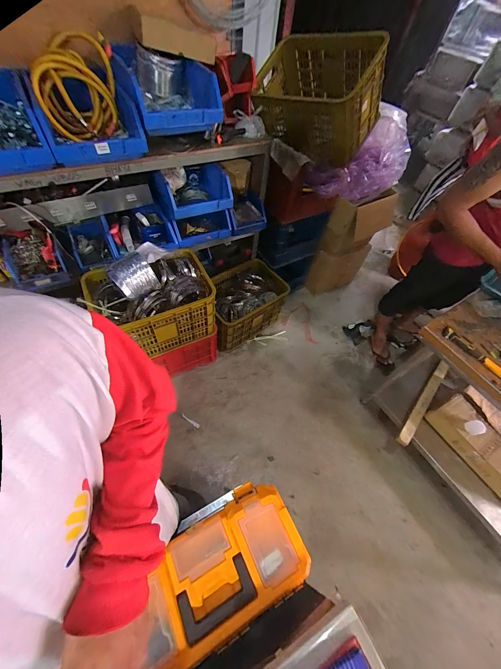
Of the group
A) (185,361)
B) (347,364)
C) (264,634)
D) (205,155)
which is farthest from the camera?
(347,364)

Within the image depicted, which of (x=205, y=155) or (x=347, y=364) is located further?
(x=347, y=364)

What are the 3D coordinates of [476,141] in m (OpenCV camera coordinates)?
(1.669, -1.426, 1.948)

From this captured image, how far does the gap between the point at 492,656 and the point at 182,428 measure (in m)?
1.552

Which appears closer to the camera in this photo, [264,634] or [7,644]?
[7,644]

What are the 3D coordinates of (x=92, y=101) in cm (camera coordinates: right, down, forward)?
(-57.6, -85.0, 96.2)

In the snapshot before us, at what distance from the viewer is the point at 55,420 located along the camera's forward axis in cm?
20.5

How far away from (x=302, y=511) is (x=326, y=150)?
1716mm

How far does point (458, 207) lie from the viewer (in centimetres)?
94.4

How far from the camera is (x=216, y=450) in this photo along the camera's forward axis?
1.381 metres

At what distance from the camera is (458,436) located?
4.281 feet

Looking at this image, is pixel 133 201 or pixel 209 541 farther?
pixel 133 201

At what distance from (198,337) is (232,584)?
98.0 cm

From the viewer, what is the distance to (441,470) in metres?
1.298

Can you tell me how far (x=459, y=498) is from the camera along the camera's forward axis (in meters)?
1.242

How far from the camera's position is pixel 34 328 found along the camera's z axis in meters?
0.181

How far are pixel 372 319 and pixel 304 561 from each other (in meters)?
1.614

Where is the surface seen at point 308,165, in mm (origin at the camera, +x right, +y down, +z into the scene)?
(269, -789, 1233)

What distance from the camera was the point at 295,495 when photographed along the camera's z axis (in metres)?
1.294

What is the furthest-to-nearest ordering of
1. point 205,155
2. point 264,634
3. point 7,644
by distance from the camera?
point 205,155
point 264,634
point 7,644

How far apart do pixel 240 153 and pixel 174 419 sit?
1.370 meters

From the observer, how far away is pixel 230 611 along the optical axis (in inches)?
21.29

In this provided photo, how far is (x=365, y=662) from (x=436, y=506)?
3.792ft
